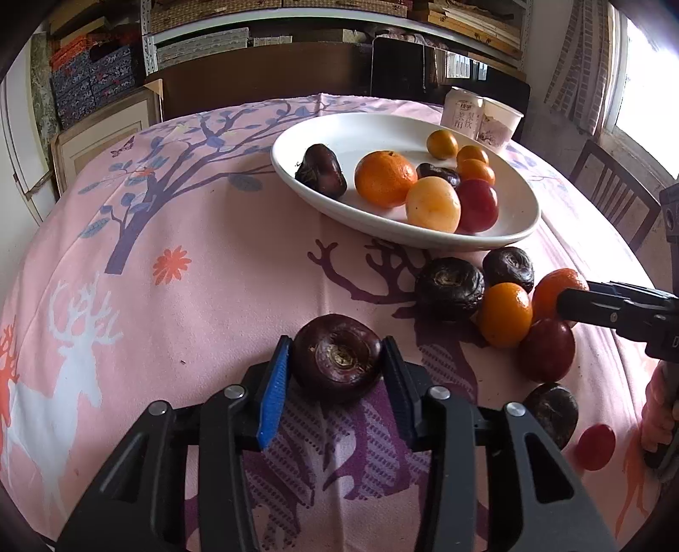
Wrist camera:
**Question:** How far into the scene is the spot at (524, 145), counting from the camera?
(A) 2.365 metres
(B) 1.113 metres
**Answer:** B

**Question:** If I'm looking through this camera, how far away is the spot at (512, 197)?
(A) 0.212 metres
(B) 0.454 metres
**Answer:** A

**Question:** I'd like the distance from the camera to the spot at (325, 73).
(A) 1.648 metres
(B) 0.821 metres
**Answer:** B

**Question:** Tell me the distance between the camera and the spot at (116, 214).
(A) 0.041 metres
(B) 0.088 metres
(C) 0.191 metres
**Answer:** C

